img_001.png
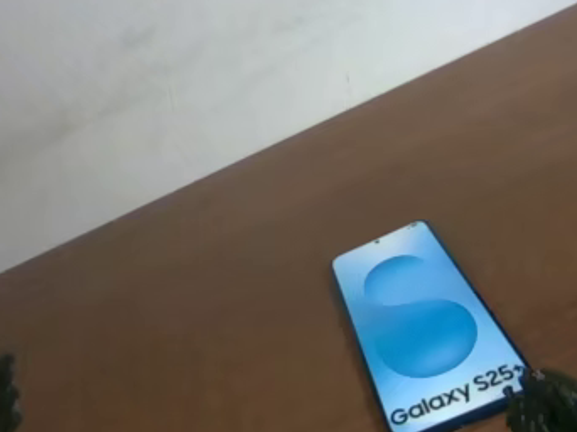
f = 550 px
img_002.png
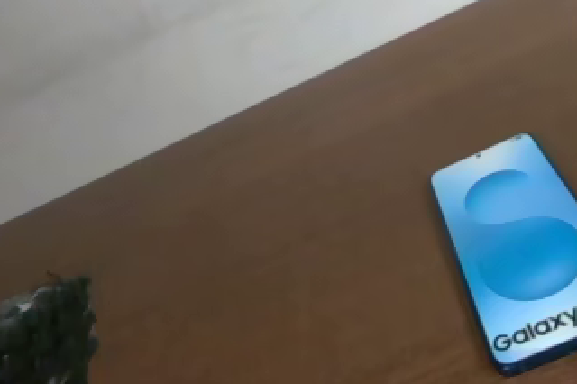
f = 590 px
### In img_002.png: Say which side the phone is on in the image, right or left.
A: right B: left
A

